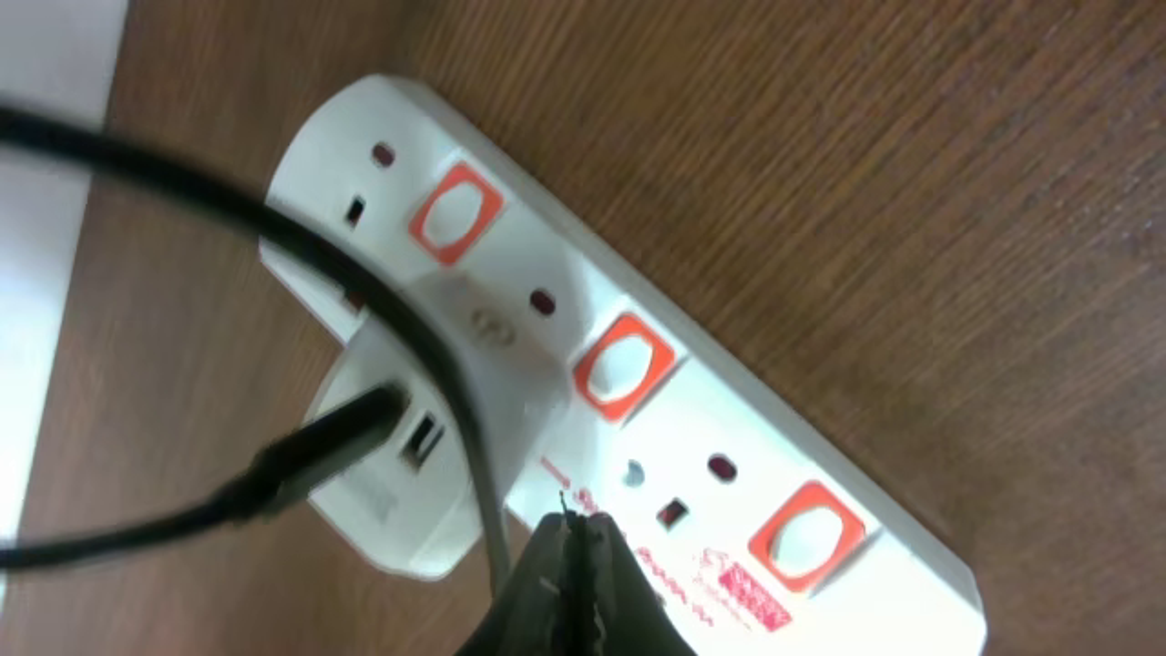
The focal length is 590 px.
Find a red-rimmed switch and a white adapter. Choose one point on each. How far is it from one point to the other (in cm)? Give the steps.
Red-rimmed switch: at (460, 210), depth ≈ 14.1 cm
White adapter: at (398, 502), depth ≈ 12.3 cm
Gap in the image plane ≈ 6.5 cm
Depth gap = 14.1 - 12.3 = 1.8 cm
Distance = √(gap in the image plane² + depth gap²) = √(6.5² + 1.8²) = 6.7 cm
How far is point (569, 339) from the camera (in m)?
0.135
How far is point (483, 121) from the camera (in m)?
0.159
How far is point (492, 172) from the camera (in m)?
0.141
